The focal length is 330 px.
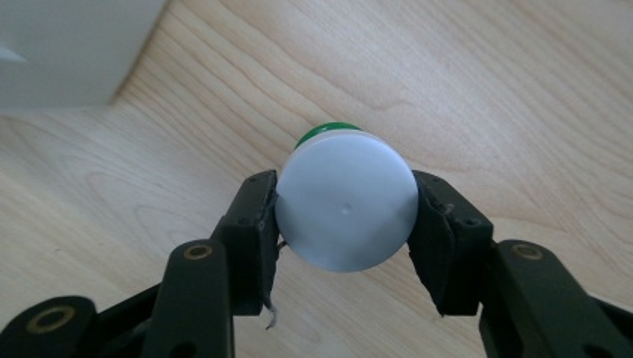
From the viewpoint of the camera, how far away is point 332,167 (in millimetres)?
87

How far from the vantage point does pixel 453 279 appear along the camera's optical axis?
7.4 centimetres

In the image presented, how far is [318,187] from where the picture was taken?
0.088 m

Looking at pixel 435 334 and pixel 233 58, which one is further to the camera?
pixel 435 334

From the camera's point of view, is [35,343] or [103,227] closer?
[35,343]

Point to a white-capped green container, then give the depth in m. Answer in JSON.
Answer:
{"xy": [345, 209], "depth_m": 0.089}

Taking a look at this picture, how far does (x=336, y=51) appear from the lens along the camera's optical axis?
0.493 ft

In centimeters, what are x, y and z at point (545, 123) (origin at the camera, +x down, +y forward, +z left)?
(-2.7, 15.6, -11.2)

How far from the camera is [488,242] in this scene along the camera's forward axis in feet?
0.234

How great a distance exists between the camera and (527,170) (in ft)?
0.529

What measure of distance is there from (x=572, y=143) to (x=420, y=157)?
75 millimetres

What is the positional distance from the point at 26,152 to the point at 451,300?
0.201 meters

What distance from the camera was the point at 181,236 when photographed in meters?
0.171

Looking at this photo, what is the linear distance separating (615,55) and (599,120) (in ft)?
0.096

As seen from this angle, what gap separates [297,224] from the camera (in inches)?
3.57

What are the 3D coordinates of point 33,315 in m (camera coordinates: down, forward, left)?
(0.023, 0.053, 0.047)

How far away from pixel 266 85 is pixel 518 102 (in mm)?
121

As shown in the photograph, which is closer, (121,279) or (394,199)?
(394,199)
